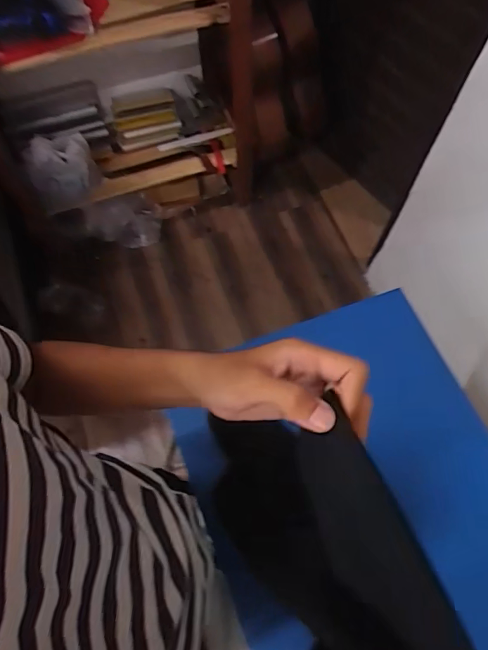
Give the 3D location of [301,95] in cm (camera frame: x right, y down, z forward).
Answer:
(20.0, -79.4, 158.7)

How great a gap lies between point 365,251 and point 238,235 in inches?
23.13

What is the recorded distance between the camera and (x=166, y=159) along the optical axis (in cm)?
169.9

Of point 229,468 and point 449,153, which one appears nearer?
point 229,468

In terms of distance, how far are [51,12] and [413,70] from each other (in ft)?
3.754

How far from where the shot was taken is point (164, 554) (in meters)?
0.455

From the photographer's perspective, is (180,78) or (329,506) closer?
(329,506)

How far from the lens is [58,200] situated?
5.070ft

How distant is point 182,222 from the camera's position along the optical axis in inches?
73.78

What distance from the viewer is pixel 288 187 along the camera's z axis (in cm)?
193.2

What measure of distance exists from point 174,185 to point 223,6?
0.762 meters

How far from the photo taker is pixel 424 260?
145.6cm

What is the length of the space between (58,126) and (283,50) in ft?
2.585

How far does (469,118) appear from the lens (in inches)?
42.52

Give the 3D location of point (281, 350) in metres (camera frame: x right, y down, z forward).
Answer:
(0.025, 0.017, 0.305)

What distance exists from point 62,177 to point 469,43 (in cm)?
136.9

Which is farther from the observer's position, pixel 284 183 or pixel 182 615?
pixel 284 183

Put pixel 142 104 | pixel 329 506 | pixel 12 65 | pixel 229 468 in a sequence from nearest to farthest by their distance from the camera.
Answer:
pixel 329 506
pixel 229 468
pixel 12 65
pixel 142 104

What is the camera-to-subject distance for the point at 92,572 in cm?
34.0

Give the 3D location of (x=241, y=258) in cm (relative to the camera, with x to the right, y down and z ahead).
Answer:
(-1.1, -25.9, 179.7)

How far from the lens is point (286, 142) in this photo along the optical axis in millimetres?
1755

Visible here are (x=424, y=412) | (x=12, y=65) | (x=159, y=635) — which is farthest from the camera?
(x=12, y=65)

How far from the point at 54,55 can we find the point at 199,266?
86.8cm
